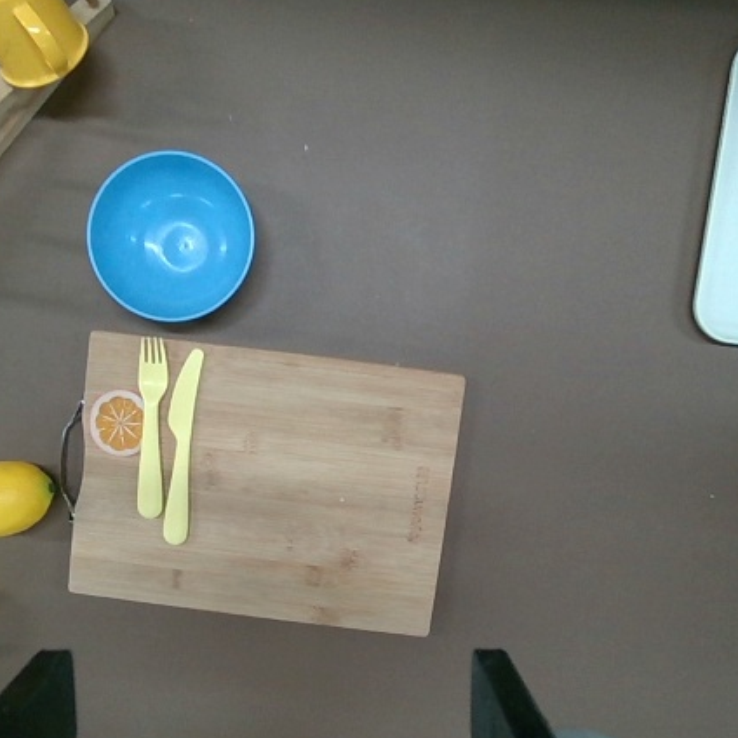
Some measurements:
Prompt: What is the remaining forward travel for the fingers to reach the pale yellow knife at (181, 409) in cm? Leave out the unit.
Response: 42

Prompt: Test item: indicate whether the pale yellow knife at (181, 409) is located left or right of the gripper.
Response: left

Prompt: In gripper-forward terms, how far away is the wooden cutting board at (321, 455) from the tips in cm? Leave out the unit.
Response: 42

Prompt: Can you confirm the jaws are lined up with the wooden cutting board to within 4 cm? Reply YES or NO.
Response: YES

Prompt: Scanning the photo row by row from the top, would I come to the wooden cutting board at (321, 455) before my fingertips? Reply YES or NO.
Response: YES

